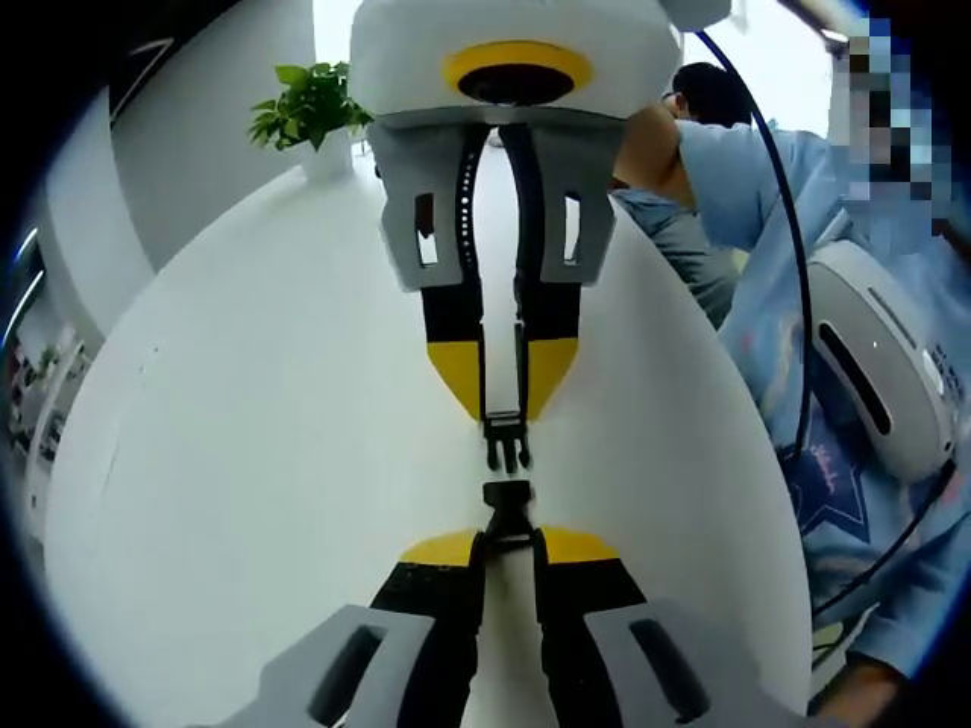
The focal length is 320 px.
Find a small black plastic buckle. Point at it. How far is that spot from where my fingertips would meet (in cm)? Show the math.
Where the fingertips would meet: pixel (494, 505), depth ≈ 12.4 cm
Small black plastic buckle: pixel (504, 425), depth ≈ 15.7 cm
Forward = object depth − fingertip depth = 15.7 − 12.4 = 3.3 cm
Right of the fingertips ≈ 0.4 cm
Down from the fingertips ≈ -2.9 cm
Distance = √(forward² + right² + down²) = √(3.3² + 0.4² + (-2.9)²) = 4.4 cm
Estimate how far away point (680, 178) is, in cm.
22.0
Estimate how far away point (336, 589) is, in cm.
10.9
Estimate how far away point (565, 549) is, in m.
0.086
